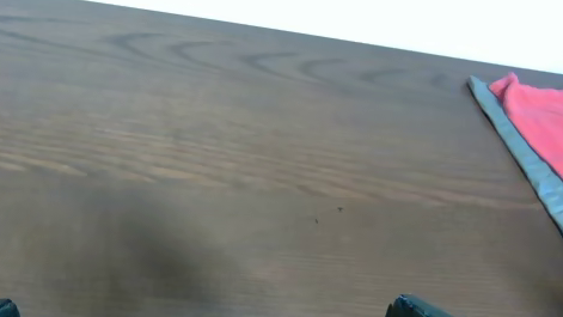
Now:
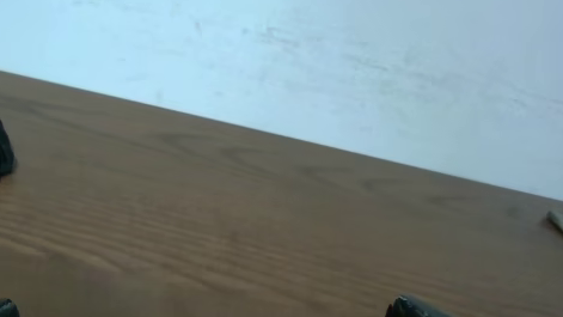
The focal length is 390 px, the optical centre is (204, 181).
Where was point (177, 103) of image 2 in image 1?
out of view
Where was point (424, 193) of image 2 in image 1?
[358, 70]
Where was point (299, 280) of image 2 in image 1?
[228, 166]
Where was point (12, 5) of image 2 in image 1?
out of view
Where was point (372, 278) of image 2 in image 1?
[289, 158]
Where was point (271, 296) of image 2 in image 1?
[205, 181]
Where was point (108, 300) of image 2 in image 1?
[79, 198]
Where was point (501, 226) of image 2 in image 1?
[420, 97]
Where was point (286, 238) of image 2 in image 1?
[221, 131]
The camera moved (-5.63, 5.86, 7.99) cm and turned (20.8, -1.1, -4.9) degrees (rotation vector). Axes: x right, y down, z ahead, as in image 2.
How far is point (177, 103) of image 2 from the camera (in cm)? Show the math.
Same point in image 1: out of view, so can't triangulate
Estimated depth ~ 61.2 cm
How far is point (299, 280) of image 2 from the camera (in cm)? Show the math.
Same point in image 1: (228, 166)
Lens distortion: small
Corrected for the turn = (228, 166) rotated by (-20.8, 1.1, 4.9) degrees = (232, 315)
Parallax in x = 232 - 299 = -67 px
Pixels from centre = 232 - 204 = 28 px
Depth = (focal length * move right - pixels from centre * move ahead) / parallax = (390 * (-5.63) - 28 * 7.99) / (-67) = (-2195.7 - 223.72) / (-67) = -2419.42 / (-67) = 36.1 cm
